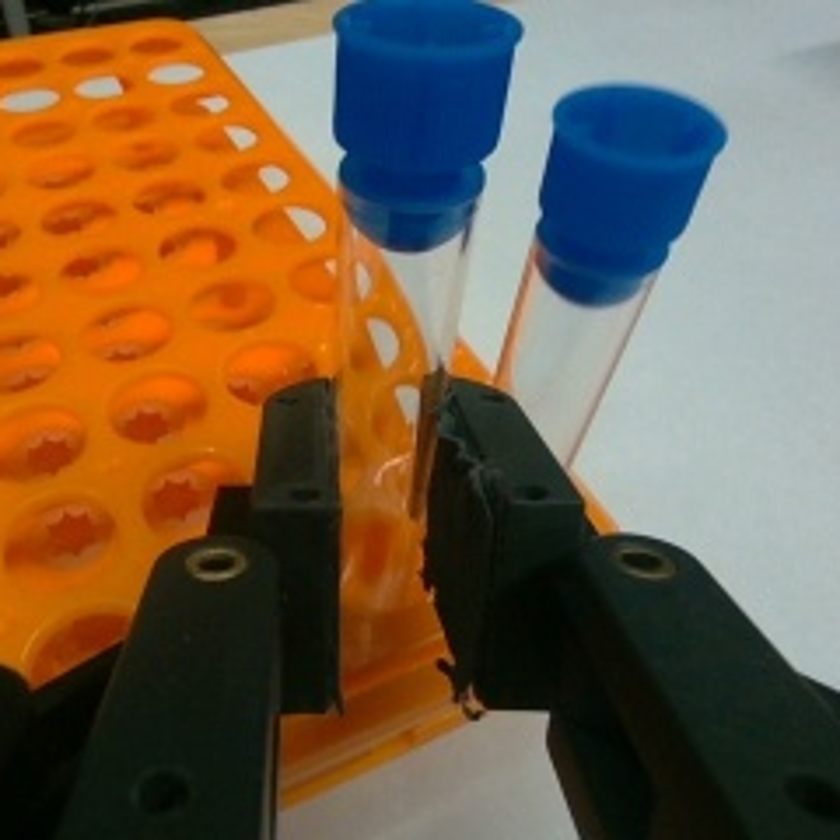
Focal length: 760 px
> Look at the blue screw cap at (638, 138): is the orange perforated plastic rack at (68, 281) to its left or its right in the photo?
left
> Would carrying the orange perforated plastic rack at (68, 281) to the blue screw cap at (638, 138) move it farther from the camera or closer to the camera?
closer
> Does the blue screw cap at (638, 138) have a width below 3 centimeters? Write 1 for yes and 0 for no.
1
